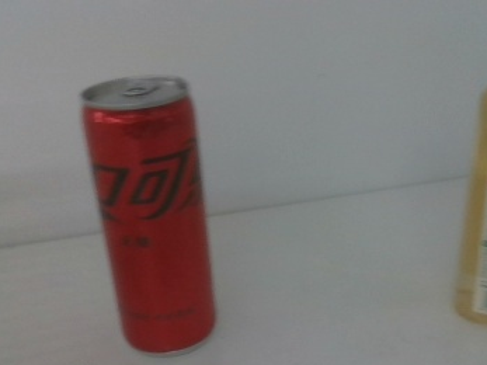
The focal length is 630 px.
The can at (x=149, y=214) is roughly two inches across.
